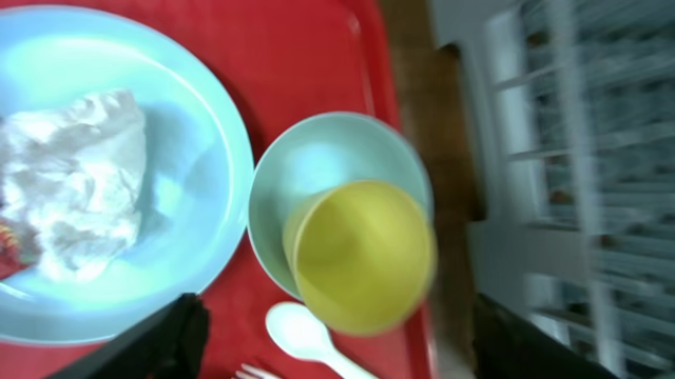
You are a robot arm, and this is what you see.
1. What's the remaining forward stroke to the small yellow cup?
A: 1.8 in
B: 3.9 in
B
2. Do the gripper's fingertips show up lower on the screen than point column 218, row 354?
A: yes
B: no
B
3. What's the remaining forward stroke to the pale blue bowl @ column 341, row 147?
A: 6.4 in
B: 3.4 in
A
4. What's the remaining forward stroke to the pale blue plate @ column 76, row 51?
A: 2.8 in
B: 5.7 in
B
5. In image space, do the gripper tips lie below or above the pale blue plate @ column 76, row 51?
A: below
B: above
A
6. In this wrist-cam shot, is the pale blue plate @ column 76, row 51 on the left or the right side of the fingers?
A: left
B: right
A
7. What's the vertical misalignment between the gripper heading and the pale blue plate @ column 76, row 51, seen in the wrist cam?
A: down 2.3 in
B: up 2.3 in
B
